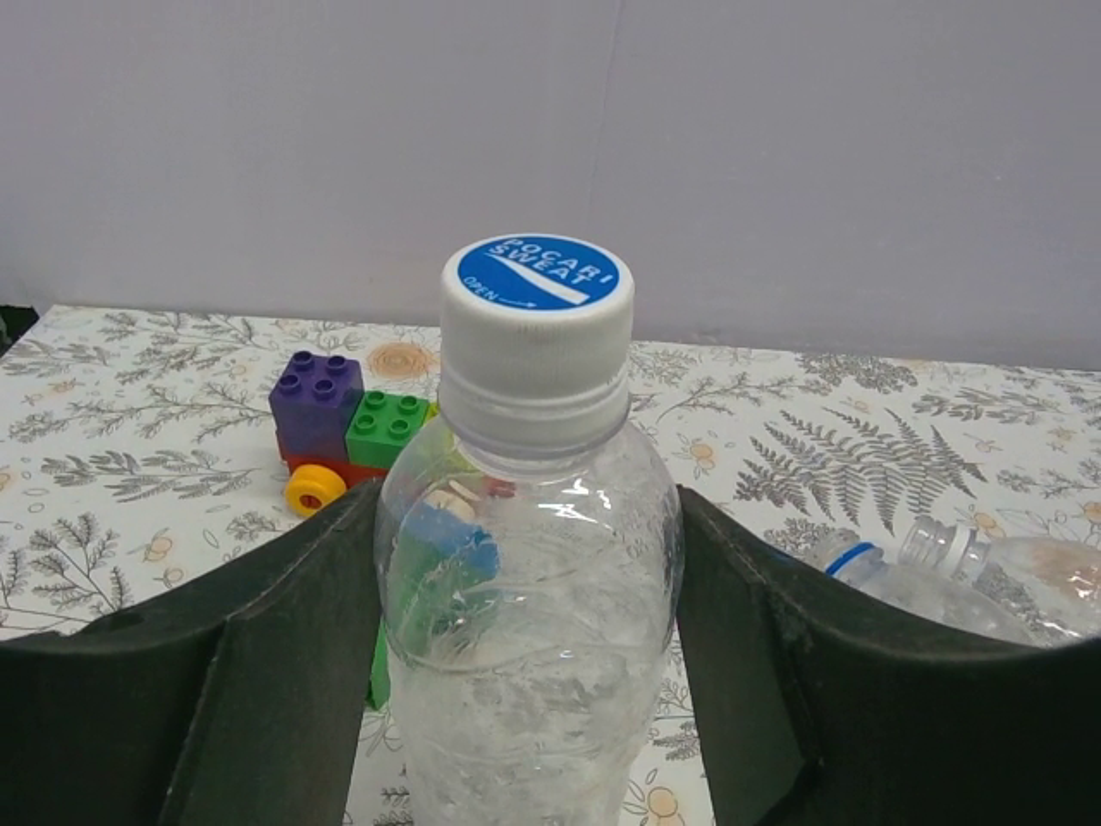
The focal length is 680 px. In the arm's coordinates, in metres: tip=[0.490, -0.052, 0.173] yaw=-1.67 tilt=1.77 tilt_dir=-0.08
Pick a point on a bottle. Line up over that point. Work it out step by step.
Bottle: at (528, 541)
Spot straight below the gripper: (530, 500)
Offset right in the image ≈ -0.002 m
Offset up in the image ≈ -0.032 m
Image right, in the arm's axes = (cos(yaw), sin(yaw)) = (cos(-1.67), sin(-1.67)) = (-0.099, -0.995)
Image up, in the arm's axes = (-sin(yaw), cos(yaw)) = (0.995, -0.099)
Move = offset right × image right + offset up × image up = -0.002 × (-0.099, -0.995) + (-0.032) × (0.995, -0.099) = (-0.032, 0.005) m
Target = tip + move = (0.490, -0.052) + (-0.032, 0.005) = (0.458, -0.047) m
Length of the move = √((-0.032)² + 0.005²) = 0.032 m
Lined up already (within 0.02 m)? 0.032 ≥ 0.02, so no
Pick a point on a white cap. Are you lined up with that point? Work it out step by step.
White cap: at (537, 308)
Spot straight below the gripper: (530, 500)
Offset right in the image ≈ -0.003 m
Offset up in the image ≈ -0.025 m, after correcting for the viewing angle (in raw pixels, the point is above the landing spot)
Image right, in the arm's axes = (cos(yaw), sin(yaw)) = (cos(-1.67), sin(-1.67)) = (-0.099, -0.995)
Image up, in the arm's axes = (-sin(yaw), cos(yaw)) = (0.995, -0.099)
Move = offset right × image right + offset up × image up = -0.003 × (-0.099, -0.995) + (-0.025) × (0.995, -0.099) = (-0.025, 0.005) m
Target = tip + move = (0.490, -0.052) + (-0.025, 0.005) = (0.465, -0.047) m
Length of the move = √((-0.025)² + 0.005²) = 0.025 m
Lined up (within 0.02 m)? 0.025 ≥ 0.02, so no
